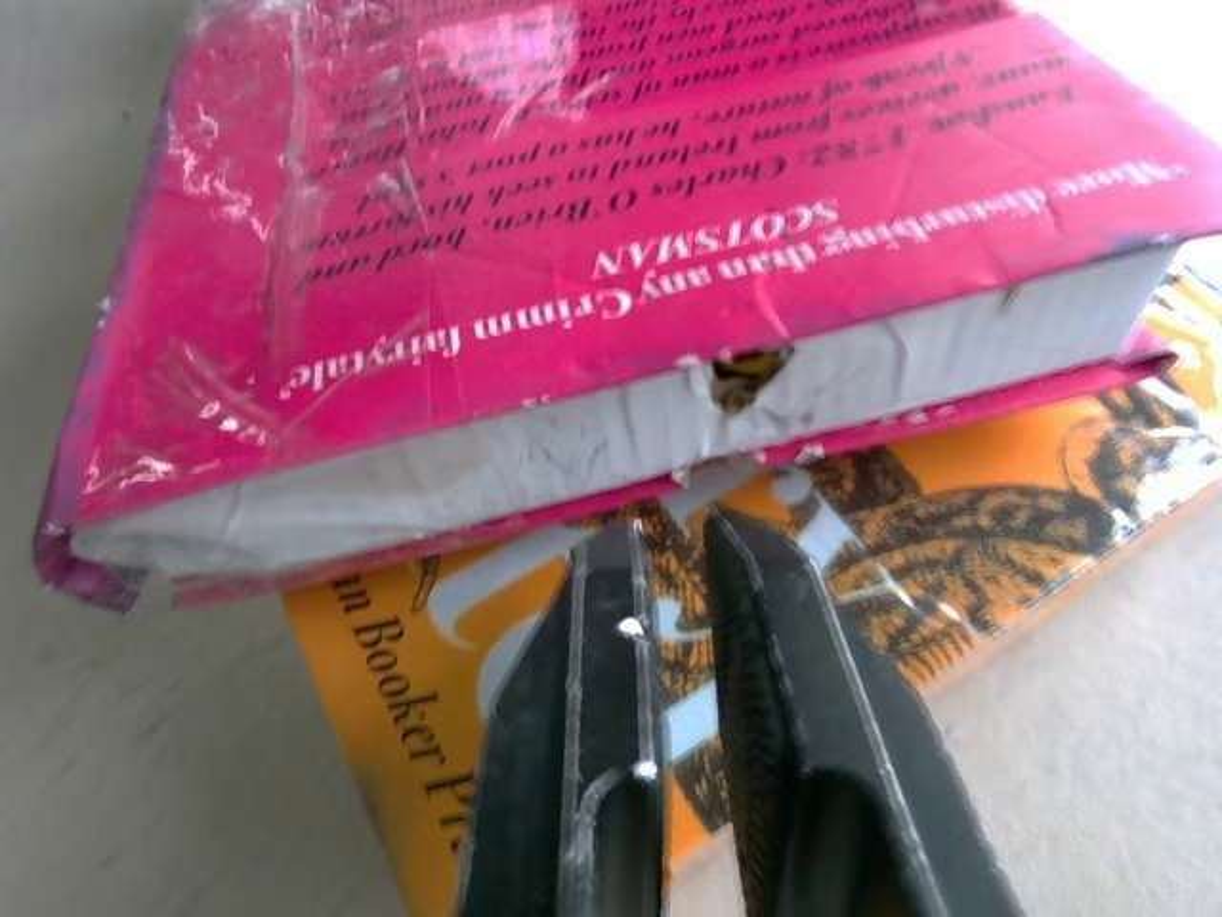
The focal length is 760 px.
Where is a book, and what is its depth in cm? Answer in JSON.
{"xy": [472, 266], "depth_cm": 10.9}
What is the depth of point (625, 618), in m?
0.075
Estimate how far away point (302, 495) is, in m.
0.103
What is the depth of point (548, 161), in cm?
12.1
